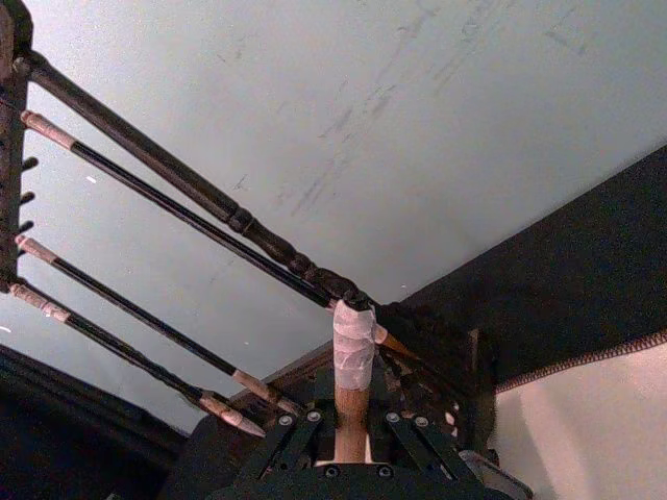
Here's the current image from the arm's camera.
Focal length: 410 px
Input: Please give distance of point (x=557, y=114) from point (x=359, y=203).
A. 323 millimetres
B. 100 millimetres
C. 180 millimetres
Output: C
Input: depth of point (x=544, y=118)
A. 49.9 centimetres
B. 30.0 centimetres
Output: B
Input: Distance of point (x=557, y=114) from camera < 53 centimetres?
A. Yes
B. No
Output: A
